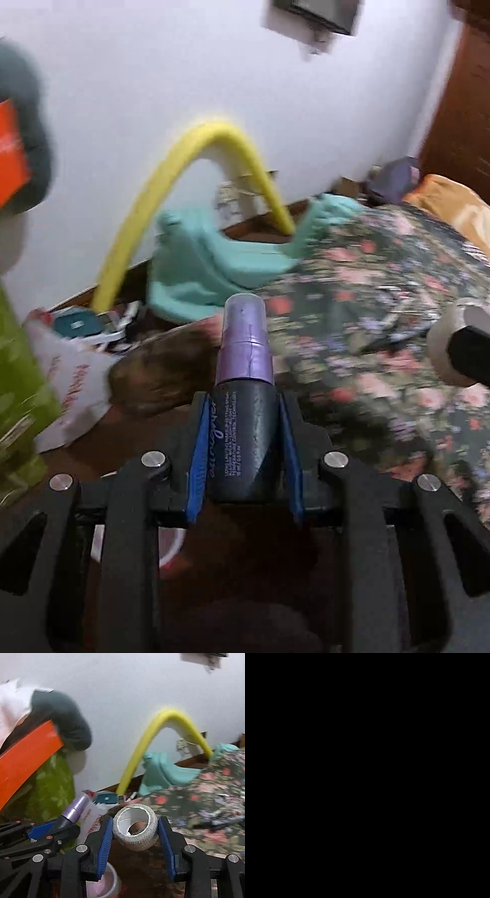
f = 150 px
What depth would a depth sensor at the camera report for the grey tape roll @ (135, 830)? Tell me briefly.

I'd say 120 mm.

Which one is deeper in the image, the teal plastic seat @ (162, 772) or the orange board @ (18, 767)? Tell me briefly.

The teal plastic seat is the farther one.

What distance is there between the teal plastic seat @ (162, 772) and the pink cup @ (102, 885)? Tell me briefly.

Approximately 674 mm.

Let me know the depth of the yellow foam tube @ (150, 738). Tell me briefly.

Maybe 901 mm.

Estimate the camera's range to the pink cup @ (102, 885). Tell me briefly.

Around 573 mm.

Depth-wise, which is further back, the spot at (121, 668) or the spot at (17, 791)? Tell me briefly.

Looks like the spot at (121, 668).

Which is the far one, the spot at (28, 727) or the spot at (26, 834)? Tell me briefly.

It would be the spot at (28, 727).

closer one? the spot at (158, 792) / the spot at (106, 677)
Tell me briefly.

Closer: the spot at (158, 792)

